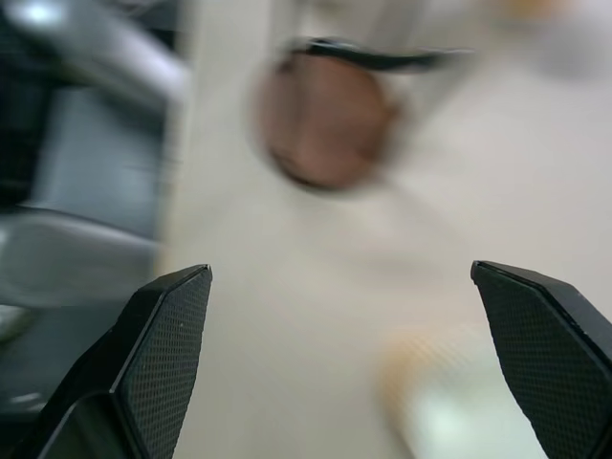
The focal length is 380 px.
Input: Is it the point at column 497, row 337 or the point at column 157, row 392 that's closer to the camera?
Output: The point at column 157, row 392.
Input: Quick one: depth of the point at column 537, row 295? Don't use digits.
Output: Eight centimetres.
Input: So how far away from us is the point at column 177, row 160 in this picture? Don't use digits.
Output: Twenty-five centimetres.
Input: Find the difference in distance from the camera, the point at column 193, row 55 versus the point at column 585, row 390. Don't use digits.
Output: Twenty centimetres.
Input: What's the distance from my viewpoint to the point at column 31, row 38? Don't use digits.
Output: Thirty-six centimetres.
